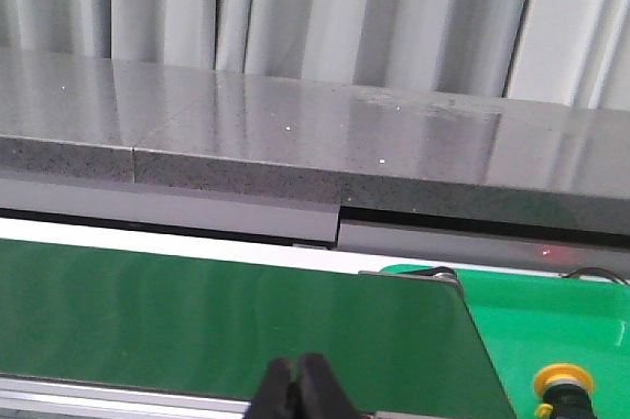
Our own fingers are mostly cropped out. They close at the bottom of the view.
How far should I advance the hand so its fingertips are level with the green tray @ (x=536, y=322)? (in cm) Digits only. 33.9
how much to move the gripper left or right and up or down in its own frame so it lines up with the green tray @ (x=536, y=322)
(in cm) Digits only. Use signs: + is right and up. +21.3, -16.2
